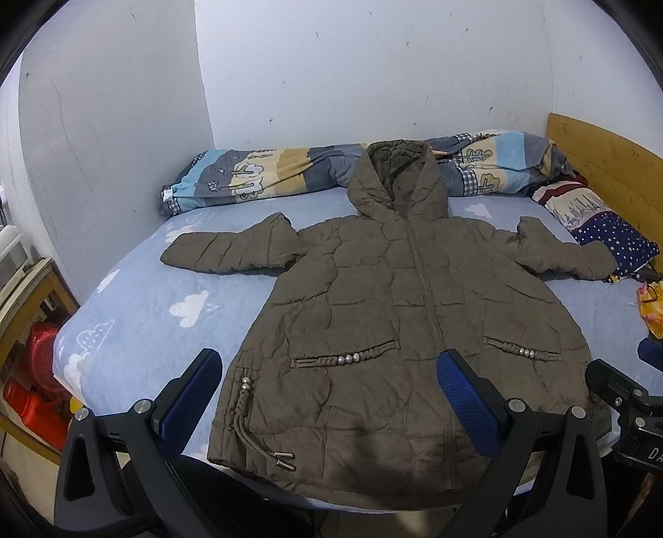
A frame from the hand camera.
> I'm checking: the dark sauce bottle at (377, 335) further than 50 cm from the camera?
no dark sauce bottle visible
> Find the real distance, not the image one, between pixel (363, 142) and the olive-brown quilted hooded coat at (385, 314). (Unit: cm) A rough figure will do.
109
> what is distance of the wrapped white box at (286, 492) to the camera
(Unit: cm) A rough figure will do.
not found
